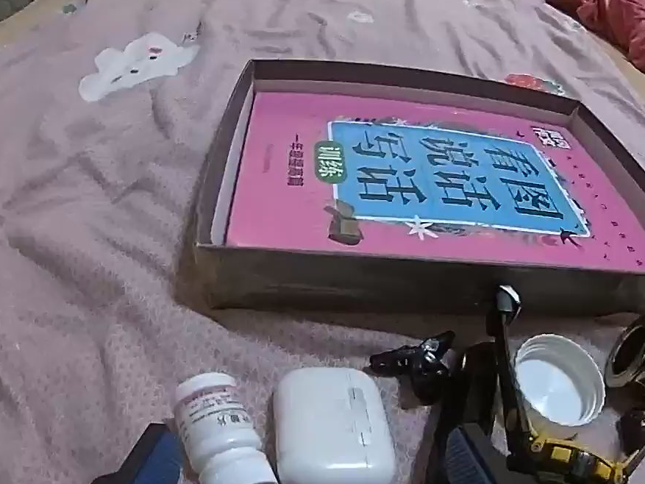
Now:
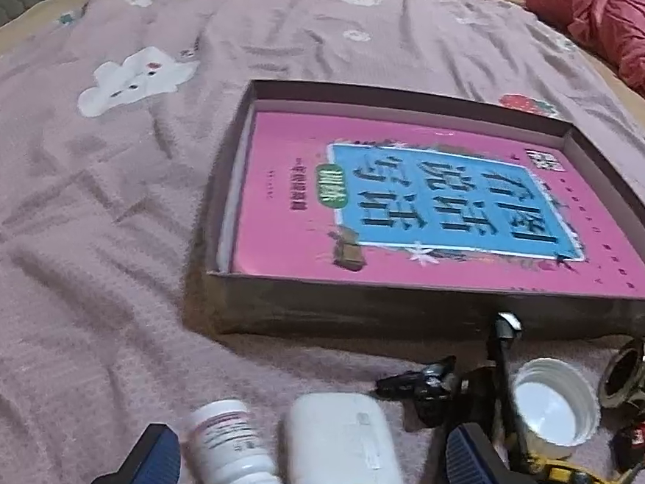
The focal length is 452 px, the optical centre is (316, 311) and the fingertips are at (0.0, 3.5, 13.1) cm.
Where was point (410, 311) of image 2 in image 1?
[407, 284]
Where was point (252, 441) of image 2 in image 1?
[238, 415]
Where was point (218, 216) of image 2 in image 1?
[212, 192]
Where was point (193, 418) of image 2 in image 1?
[179, 391]
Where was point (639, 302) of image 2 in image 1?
out of view
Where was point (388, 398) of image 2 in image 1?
[383, 374]
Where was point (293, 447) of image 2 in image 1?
[282, 423]
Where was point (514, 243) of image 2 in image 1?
[517, 218]
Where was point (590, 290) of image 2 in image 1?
[596, 265]
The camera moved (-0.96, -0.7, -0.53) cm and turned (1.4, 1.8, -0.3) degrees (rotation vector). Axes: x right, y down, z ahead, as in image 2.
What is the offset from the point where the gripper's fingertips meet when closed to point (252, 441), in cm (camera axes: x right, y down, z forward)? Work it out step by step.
Match in image 1: (238, 415)
Lens distortion: small
Without the rotation = (238, 415) rotated by (-1.4, -1.8, 0.3) degrees = (222, 427)
Shift in x = 222 - 252 = -30 px
Pixels from centre = 222 - 316 = -94 px
Depth = (focal length * move right - pixels from centre * move ahead) / shift = (452 * (-0.96) - (-94) * (-0.53)) / (-30) = (-433.92 - 49.82) / (-30) = -483.74 / (-30) = 16.1 cm
Right of the camera: about -2.4 cm
Down from the camera: about 4.8 cm
Offset = (right, down, depth) - fingertips = (-2.4, 4.8, 16.1) - (0.0, 3.5, 13.1) = (-2.4, 1.3, 3.0) cm
Would closing now pinch that exact spot? no
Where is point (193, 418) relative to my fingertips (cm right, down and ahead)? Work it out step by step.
Match in image 1: (179, 391)
Lens distortion: small
Without the rotation = (179, 391) rotated by (-1.4, -1.8, 0.3) degrees = (162, 403)
Shift in x = 162 - 193 = -31 px
Pixels from centre = 162 - 316 = -154 px
Depth = (focal length * move right - pixels from centre * move ahead) / shift = (452 * (-0.96) - (-154) * (-0.53)) / (-31) = (-433.92 - 81.62) / (-31) = -515.54 / (-31) = 16.6 cm
Right of the camera: about -4.7 cm
Down from the camera: about 4.1 cm
Offset = (right, down, depth) - fingertips = (-4.7, 4.1, 16.6) - (0.0, 3.5, 13.1) = (-4.7, 0.6, 3.5) cm
Would closing now pinch that exact spot? no
